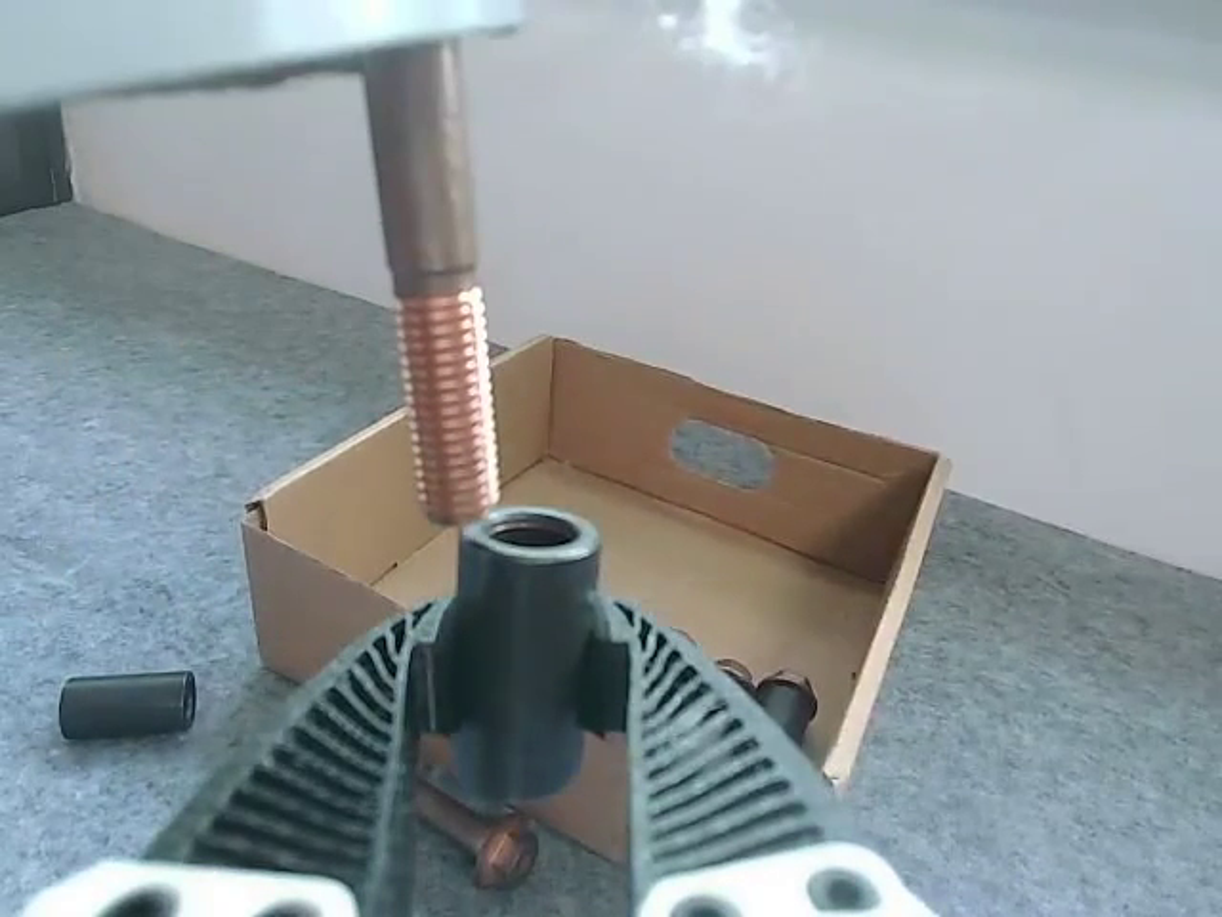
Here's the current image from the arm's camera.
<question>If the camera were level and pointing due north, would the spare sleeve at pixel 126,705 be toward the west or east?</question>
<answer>west</answer>
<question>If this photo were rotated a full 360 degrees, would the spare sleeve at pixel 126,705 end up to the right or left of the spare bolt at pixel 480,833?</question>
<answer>left</answer>
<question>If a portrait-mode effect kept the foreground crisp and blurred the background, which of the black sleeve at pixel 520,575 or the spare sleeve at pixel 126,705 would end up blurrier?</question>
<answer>the spare sleeve</answer>
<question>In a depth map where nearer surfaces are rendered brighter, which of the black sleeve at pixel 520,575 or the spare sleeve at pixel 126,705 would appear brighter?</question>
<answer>the black sleeve</answer>
